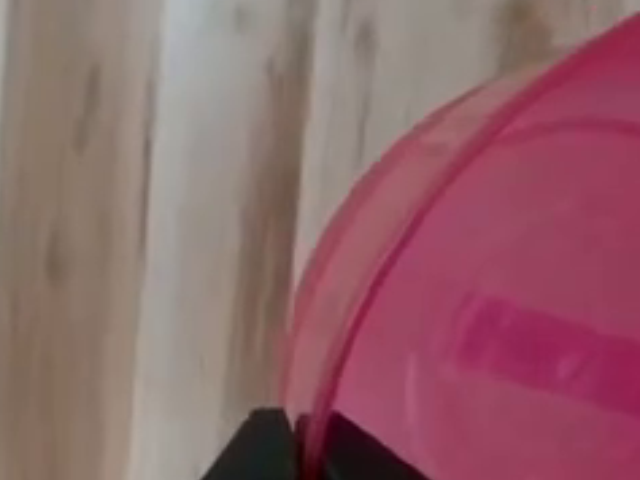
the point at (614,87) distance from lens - 0.137 m
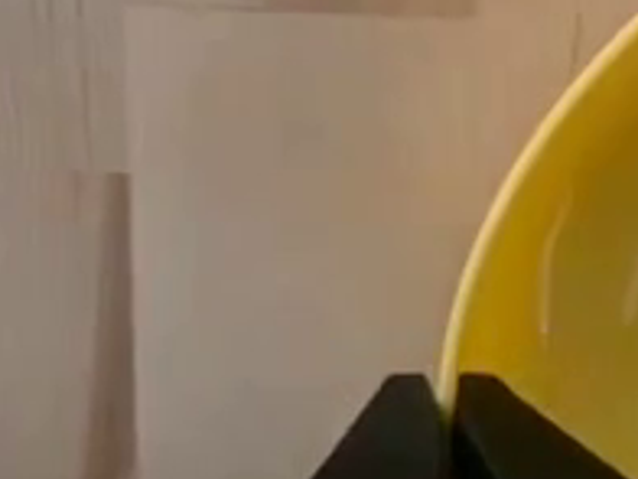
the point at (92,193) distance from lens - 0.152 m
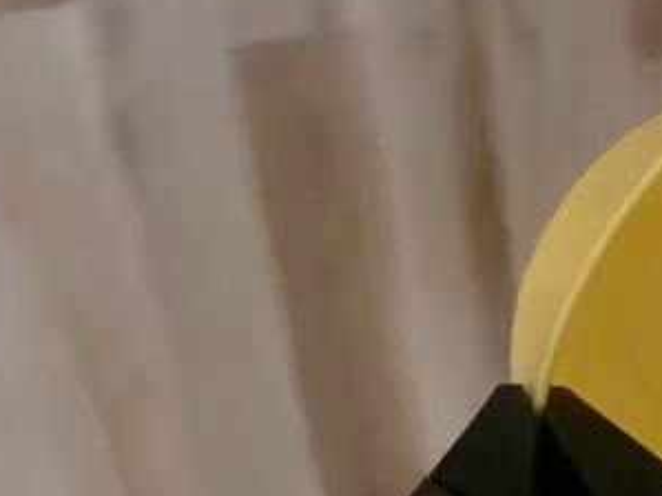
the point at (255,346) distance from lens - 0.273 m
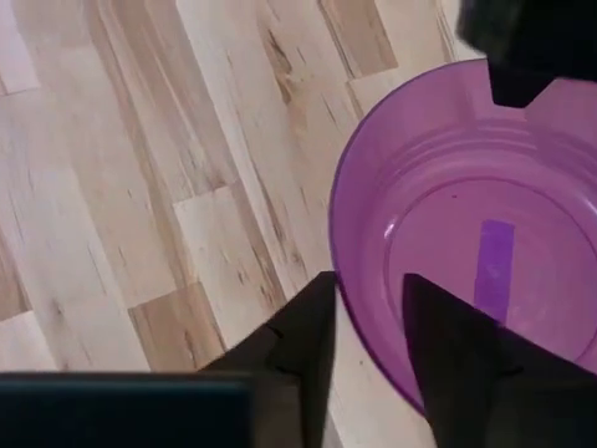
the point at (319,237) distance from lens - 0.268 m
